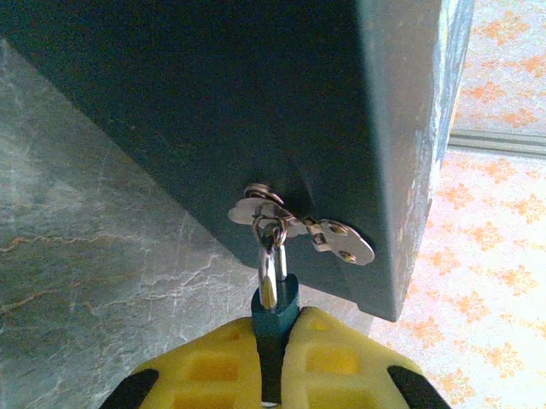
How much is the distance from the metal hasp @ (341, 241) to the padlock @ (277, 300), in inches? Roughly 0.9 inches in a straight line.
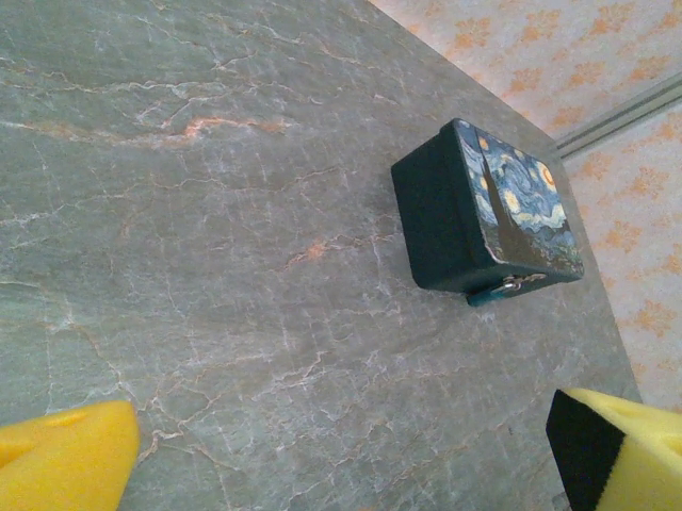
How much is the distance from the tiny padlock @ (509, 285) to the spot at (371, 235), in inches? Roughly 5.4 inches in a straight line.
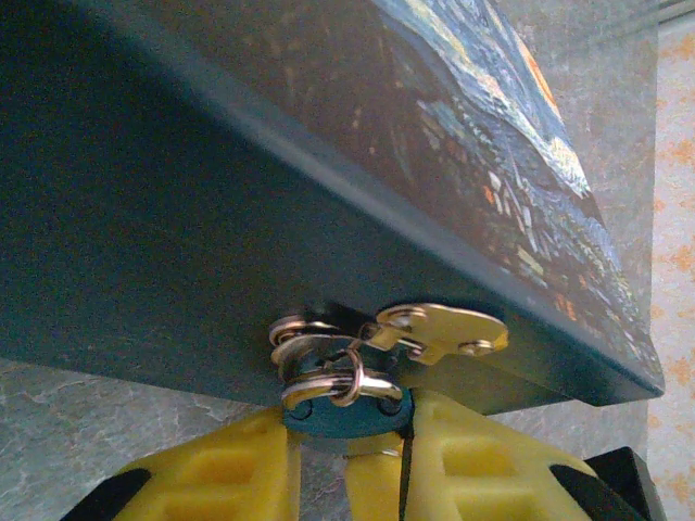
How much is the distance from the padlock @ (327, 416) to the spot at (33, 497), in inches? Roughly 3.8 inches in a straight line.
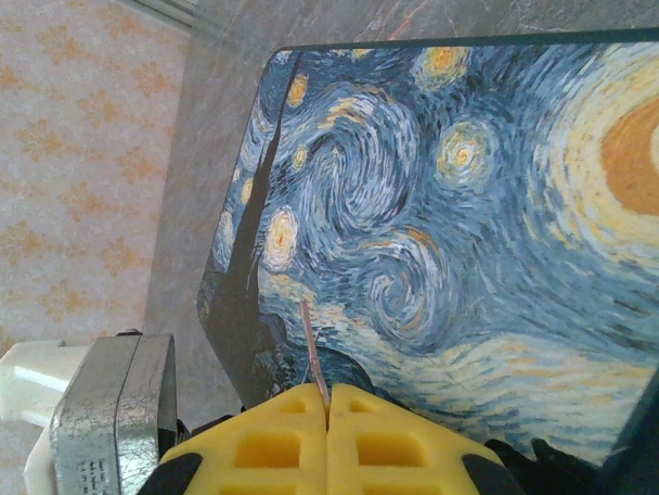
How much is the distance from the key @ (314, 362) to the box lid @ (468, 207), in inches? Roughly 2.3 inches in a straight line.
